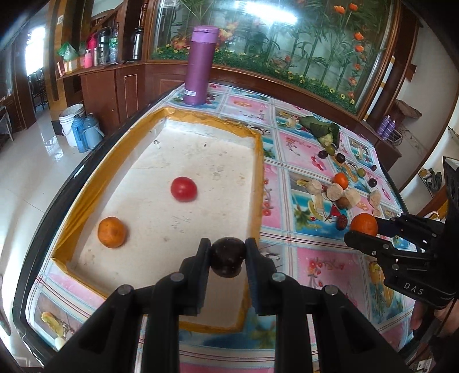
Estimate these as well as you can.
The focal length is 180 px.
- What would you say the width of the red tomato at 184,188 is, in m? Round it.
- about 0.03 metres
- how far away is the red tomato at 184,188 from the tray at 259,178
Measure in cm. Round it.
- about 10 centimetres
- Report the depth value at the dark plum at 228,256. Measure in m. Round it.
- about 0.11 metres
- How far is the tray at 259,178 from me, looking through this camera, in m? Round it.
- about 0.22 metres
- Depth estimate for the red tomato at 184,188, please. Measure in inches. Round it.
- about 8 inches
